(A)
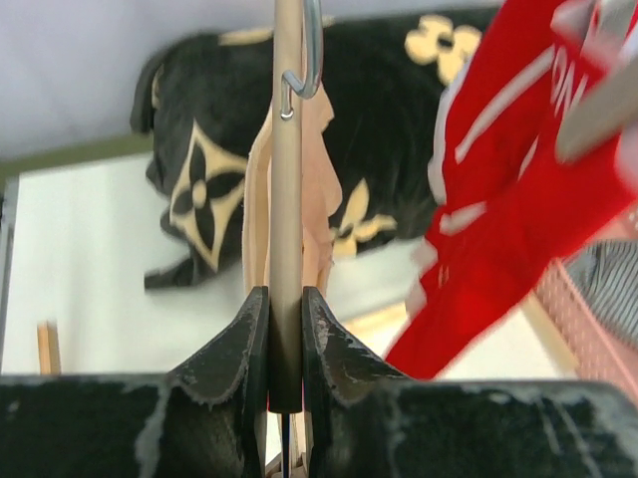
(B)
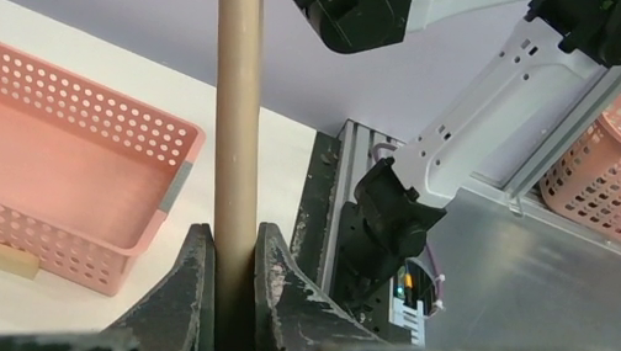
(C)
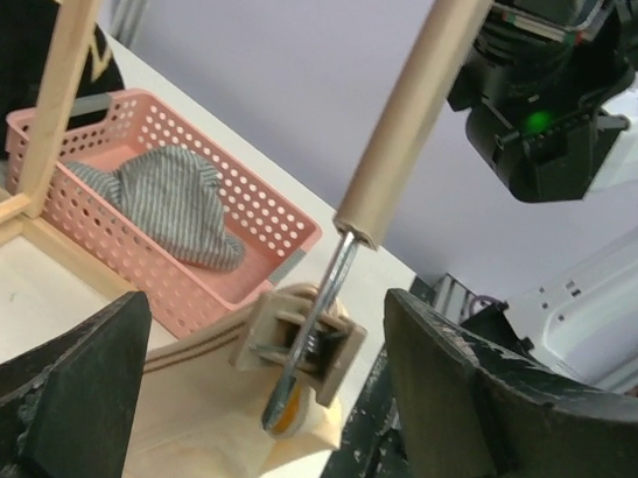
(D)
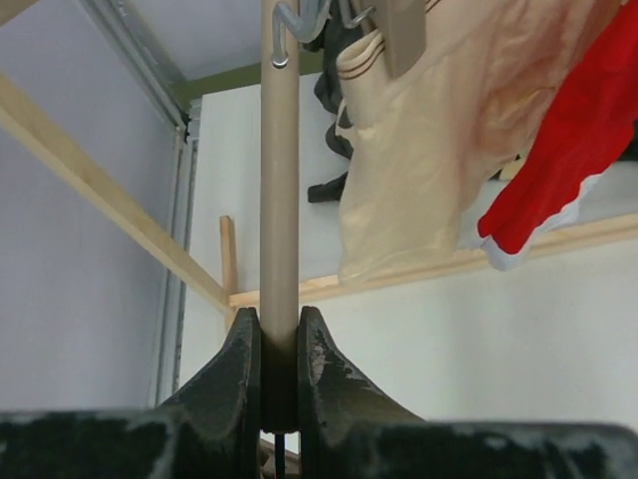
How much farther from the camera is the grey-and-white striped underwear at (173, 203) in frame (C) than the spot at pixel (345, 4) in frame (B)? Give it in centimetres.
21.1cm
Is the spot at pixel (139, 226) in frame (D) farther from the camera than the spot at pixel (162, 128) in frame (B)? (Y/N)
N
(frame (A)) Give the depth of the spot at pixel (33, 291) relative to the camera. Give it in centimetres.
54.2cm
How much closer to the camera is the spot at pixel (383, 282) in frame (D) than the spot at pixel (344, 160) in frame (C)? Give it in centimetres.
25.6cm
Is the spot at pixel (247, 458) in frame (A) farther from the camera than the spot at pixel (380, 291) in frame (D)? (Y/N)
N
